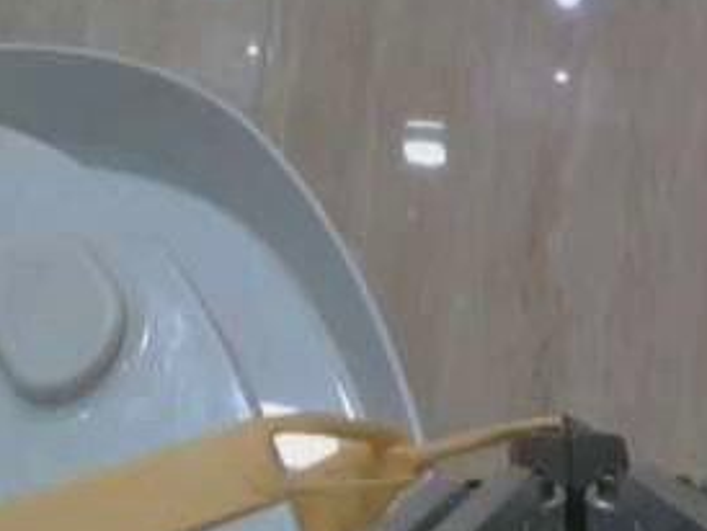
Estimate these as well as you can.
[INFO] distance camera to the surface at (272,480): 178 millimeters.
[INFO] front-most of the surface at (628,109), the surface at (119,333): The surface at (119,333).
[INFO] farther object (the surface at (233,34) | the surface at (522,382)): The surface at (233,34).
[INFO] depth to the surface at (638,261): 458 millimeters.
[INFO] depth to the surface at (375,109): 512 millimeters.
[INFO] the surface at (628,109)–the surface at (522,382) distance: 139 millimeters.
